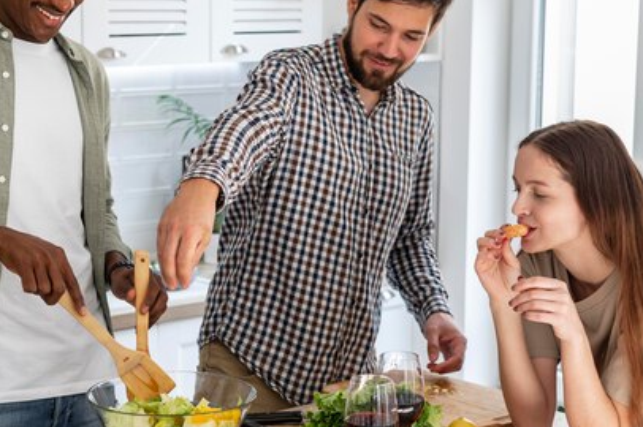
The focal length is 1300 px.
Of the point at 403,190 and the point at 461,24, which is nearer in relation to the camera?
the point at 403,190

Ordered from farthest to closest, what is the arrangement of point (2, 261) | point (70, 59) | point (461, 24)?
1. point (461, 24)
2. point (70, 59)
3. point (2, 261)

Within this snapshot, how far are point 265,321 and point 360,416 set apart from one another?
743 millimetres

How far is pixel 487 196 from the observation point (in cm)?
458

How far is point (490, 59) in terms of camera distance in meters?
4.50

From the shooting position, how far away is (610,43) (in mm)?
4266

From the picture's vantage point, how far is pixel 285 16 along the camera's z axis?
14.2 ft

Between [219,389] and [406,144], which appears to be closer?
[219,389]

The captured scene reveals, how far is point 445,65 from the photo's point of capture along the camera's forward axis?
4514 millimetres

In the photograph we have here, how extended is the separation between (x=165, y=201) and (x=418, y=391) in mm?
2628

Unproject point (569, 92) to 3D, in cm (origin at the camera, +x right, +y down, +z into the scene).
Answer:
(84, -41, 445)

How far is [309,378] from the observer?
8.86 ft

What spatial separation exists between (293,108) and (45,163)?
51cm

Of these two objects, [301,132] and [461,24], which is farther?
[461,24]

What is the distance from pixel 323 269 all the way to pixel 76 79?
632mm

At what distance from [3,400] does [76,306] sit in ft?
1.31

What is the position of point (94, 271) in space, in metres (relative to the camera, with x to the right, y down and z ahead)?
(-0.46, 0.12, 2.61)

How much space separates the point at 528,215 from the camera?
2.41m

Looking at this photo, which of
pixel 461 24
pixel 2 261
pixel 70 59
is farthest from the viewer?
pixel 461 24

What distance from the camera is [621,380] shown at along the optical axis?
90.4 inches

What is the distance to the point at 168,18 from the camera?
4047 millimetres

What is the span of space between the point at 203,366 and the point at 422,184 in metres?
0.62

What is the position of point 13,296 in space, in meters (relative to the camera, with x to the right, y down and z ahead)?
(-0.59, 0.16, 2.48)
